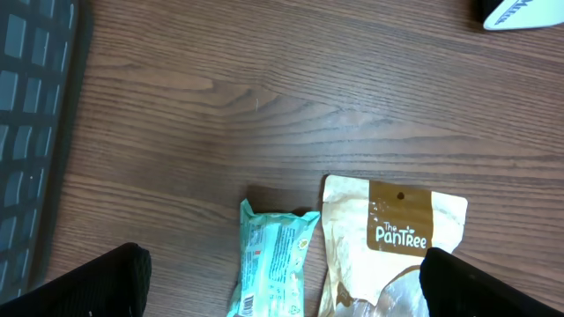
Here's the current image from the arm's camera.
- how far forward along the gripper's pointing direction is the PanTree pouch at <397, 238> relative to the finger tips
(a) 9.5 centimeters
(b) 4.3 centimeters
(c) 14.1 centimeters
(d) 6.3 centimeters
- c
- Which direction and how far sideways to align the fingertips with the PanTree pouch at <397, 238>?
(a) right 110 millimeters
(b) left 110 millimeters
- a
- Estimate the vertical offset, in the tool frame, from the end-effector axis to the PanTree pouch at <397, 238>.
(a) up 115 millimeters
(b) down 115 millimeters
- b
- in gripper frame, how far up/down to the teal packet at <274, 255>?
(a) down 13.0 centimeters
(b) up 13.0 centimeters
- a
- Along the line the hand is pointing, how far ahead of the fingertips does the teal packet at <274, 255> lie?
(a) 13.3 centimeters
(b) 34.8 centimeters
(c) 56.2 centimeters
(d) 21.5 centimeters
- a
